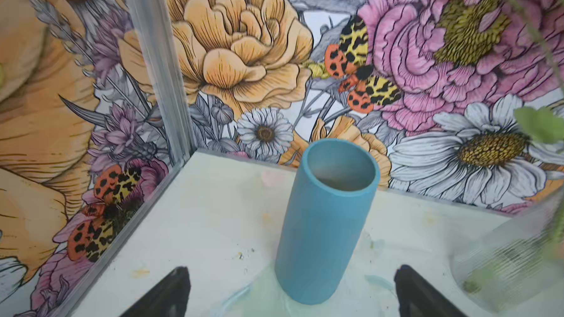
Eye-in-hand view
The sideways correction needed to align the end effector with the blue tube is 1.1 in right.
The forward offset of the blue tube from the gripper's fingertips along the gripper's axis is 3.1 in.
